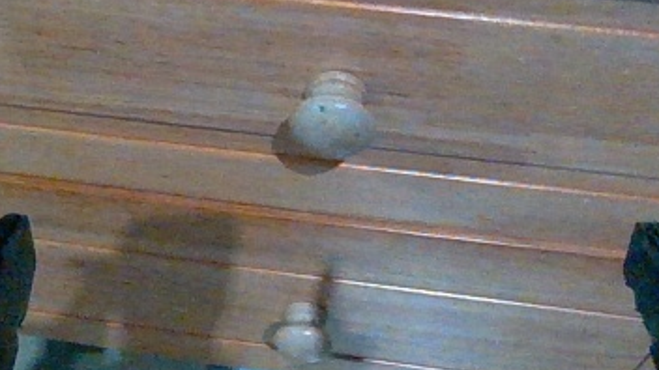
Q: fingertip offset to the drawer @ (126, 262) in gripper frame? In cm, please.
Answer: left 6.4 centimetres / down 14.7 centimetres / forward 15.5 centimetres
